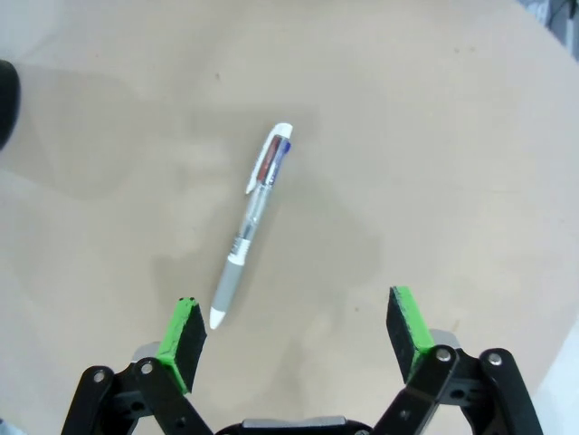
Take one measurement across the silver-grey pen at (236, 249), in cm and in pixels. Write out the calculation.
Real size ≈ 13.9 cm
Endpoints: (209, 325), (284, 123)
Apparent size = sqrt((284 - 209)^2 + (325 - 123)^2) = 215 px
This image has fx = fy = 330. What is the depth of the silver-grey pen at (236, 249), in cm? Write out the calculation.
Depth = focal length * real size / apparent size = 330 * 13.9 / 215 = 21.3 cm
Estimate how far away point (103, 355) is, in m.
0.210
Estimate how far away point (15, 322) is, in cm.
19.4
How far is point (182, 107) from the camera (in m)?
0.188
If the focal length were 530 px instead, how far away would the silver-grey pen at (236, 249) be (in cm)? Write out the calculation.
Depth = focal length * real size / apparent size = 530 * 13.9 / 215 = 34.3 cm
